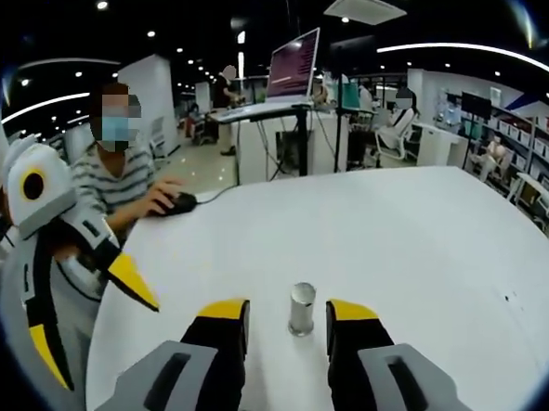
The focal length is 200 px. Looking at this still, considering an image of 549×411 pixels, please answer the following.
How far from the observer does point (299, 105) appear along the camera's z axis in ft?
1.483

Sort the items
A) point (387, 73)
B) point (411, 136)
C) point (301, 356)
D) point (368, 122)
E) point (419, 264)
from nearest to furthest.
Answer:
1. point (301, 356)
2. point (419, 264)
3. point (368, 122)
4. point (411, 136)
5. point (387, 73)

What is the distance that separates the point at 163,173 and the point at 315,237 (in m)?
3.408

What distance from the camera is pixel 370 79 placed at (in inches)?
168.04

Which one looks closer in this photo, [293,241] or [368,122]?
[293,241]

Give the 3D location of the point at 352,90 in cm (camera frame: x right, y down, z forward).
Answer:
(66.6, -101.8, 141.2)

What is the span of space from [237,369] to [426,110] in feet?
19.703

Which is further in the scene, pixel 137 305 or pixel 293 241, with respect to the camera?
pixel 293 241

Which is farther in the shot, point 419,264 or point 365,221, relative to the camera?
point 365,221

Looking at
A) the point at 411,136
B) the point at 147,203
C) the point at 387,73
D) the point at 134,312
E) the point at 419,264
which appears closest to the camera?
the point at 134,312

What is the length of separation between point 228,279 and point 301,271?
0.090 m

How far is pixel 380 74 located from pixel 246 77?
3.790 metres

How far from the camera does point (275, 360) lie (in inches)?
5.40

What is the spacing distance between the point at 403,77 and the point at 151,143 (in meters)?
6.682

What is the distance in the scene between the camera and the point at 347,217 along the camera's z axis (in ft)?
1.061

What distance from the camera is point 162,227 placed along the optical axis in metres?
0.330

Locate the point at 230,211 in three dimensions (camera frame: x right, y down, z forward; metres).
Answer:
(-0.082, 0.010, 0.365)

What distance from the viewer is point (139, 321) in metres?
0.163

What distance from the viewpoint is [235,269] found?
0.240m

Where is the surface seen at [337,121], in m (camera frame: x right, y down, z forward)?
(0.567, -0.779, 1.619)

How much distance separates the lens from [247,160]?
6.471ft

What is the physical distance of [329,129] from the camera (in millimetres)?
1791

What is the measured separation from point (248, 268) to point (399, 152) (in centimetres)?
218.8
